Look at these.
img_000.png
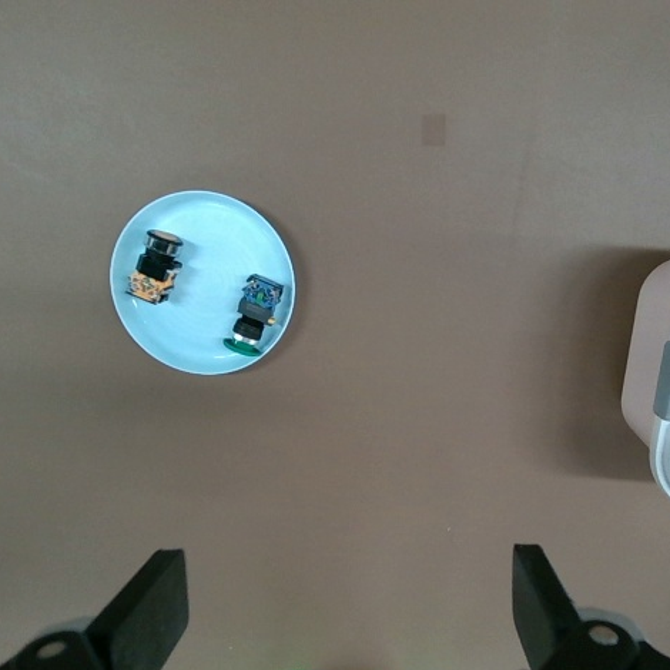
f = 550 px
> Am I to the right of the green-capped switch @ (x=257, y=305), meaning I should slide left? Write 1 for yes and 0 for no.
1
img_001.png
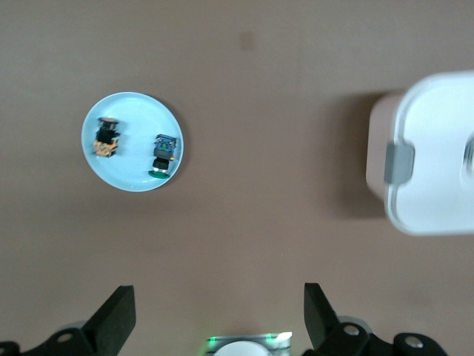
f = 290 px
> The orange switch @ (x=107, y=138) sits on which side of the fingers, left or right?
left
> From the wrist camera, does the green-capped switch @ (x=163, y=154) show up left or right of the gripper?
left
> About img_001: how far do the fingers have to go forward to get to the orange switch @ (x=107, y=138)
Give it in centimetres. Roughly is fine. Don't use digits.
thirty-six centimetres
